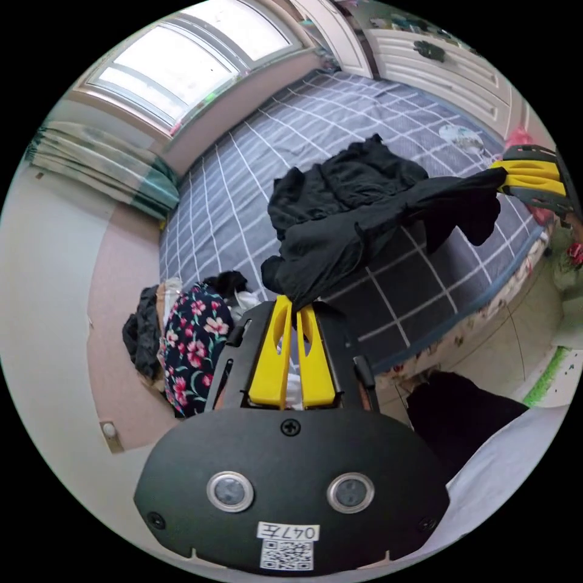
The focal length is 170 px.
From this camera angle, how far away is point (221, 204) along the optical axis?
2.926ft

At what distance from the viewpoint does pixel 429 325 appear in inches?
15.58

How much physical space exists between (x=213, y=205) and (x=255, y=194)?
0.368 metres

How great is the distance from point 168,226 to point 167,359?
136.2cm

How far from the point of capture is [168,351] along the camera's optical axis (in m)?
0.507

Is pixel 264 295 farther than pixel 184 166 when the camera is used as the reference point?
No

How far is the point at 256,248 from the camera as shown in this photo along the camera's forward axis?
0.702 metres

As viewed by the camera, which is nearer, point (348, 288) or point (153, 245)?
point (348, 288)

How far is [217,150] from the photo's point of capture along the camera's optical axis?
1121 millimetres

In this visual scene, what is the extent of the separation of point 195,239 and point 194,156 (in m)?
1.066

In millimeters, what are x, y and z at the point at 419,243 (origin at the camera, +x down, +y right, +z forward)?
(-160, 385, 426)

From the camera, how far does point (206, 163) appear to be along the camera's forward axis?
1159mm

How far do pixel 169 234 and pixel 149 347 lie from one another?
3.527 ft

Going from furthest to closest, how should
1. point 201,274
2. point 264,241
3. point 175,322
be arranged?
point 201,274
point 264,241
point 175,322

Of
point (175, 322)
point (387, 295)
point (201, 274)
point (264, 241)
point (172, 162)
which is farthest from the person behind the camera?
point (172, 162)

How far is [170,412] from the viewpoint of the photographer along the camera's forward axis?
76.5 centimetres

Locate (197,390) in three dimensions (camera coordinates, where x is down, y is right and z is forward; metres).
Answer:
(0.300, -0.308, 0.441)

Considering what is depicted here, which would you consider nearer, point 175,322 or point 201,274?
point 175,322

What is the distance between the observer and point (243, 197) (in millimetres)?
807

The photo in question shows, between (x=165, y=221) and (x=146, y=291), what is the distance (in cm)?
101.1

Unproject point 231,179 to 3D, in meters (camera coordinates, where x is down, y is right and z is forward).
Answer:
(-0.743, -0.403, 0.902)

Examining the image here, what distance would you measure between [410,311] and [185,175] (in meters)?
2.120

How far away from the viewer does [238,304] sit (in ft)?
2.078
